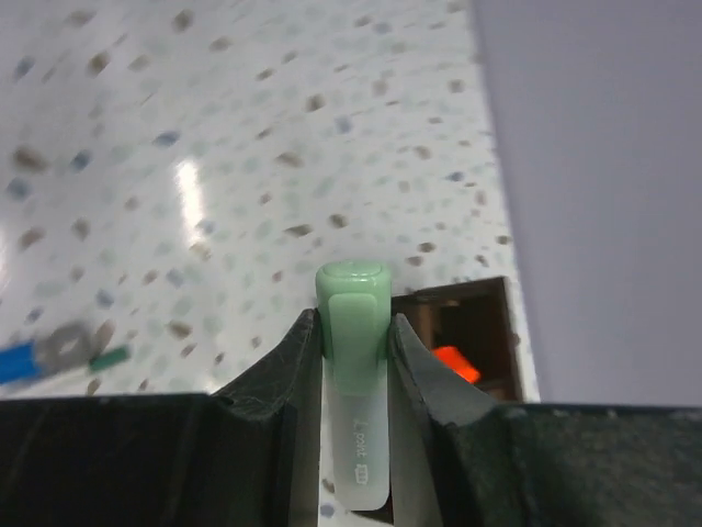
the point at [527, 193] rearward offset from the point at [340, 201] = 7.8 cm.
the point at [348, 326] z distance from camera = 13.0 cm.
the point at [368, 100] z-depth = 49.6 cm.
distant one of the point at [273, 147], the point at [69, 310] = The point at [273, 147].
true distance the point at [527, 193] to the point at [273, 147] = 31.7 cm.
